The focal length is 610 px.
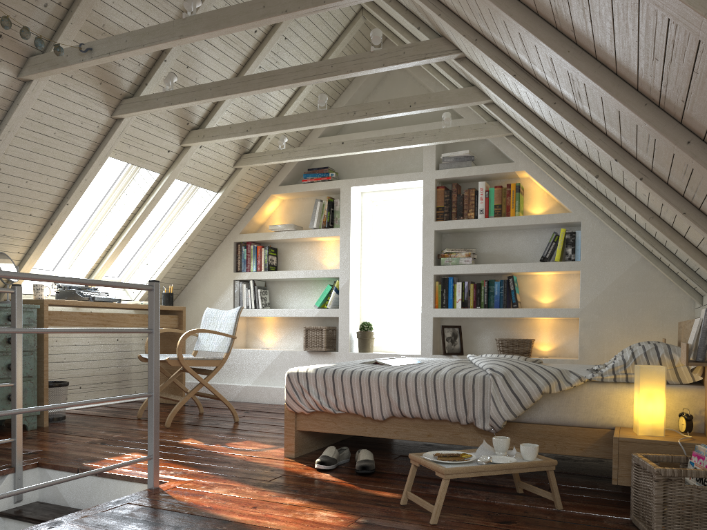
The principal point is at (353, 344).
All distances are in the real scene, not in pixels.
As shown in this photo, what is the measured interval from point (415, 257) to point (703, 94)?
12.8 feet

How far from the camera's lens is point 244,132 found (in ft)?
12.8

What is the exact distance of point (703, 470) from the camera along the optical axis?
5.96 ft

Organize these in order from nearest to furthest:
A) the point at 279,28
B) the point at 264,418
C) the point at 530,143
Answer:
the point at 530,143, the point at 279,28, the point at 264,418

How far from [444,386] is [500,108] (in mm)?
1626

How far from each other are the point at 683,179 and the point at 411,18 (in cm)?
170

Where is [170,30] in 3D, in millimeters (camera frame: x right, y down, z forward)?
(-792, -1353, 2622)

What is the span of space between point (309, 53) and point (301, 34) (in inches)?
8.0

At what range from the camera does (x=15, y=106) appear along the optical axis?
10.2ft

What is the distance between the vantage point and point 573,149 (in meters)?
2.56

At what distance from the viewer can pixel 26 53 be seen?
297 centimetres

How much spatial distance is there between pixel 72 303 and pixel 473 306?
278cm

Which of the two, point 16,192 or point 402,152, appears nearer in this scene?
point 16,192

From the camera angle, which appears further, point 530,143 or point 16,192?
point 16,192

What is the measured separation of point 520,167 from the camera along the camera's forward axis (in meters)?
4.29

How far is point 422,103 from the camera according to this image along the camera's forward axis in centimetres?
340

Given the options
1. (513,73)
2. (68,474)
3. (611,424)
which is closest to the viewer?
(513,73)

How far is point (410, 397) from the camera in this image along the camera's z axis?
8.80 ft

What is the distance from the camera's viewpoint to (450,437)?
8.78ft

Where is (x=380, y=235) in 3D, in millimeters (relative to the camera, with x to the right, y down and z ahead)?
(231, -915, 5133)

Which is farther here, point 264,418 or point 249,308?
point 249,308

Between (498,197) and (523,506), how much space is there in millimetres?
2757

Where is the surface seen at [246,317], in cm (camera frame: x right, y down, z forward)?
(-98, -24, 552)
